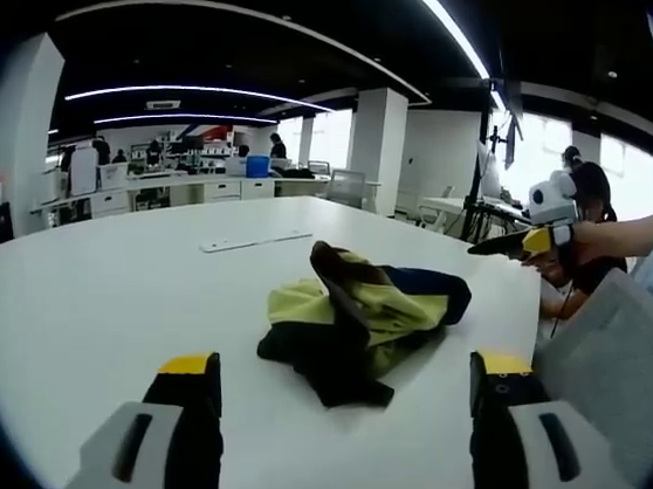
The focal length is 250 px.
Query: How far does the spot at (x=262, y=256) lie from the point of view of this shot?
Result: The camera is 0.49 metres from the spot at (x=262, y=256).
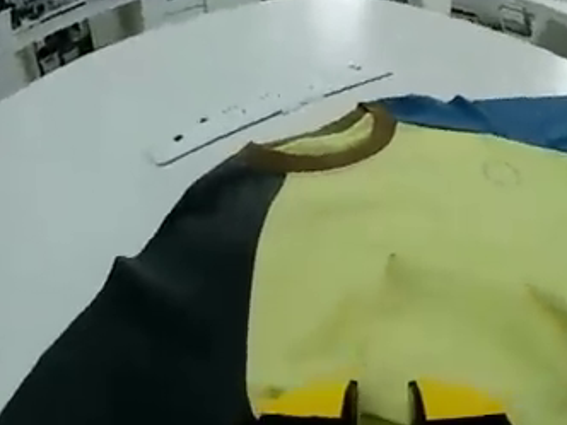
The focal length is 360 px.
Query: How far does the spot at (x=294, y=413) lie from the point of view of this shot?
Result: The camera is 0.09 metres from the spot at (x=294, y=413).
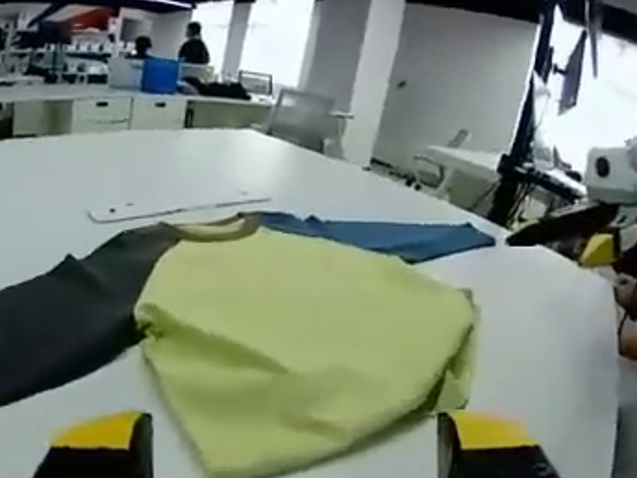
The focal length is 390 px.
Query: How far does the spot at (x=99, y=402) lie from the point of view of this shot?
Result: The camera is 0.19 metres from the spot at (x=99, y=402).
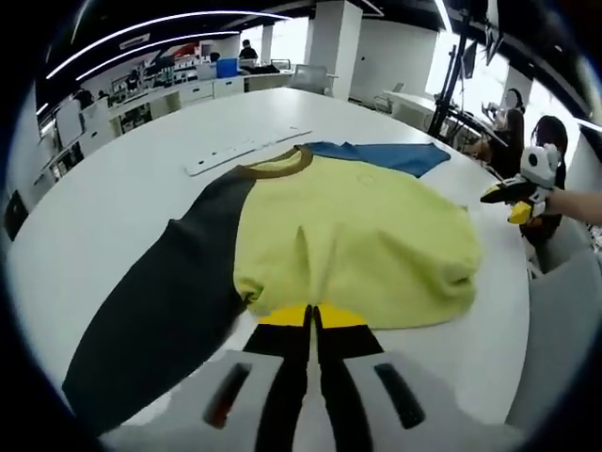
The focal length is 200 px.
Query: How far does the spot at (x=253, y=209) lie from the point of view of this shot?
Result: The camera is 0.22 metres from the spot at (x=253, y=209).
